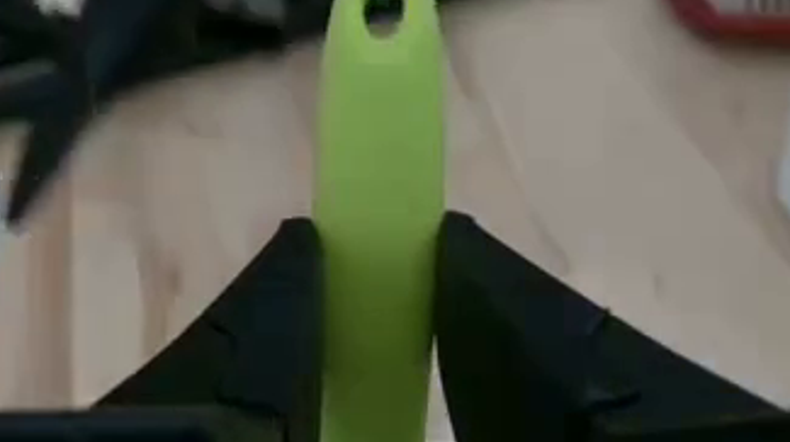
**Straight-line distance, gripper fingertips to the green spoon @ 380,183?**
about 15 millimeters

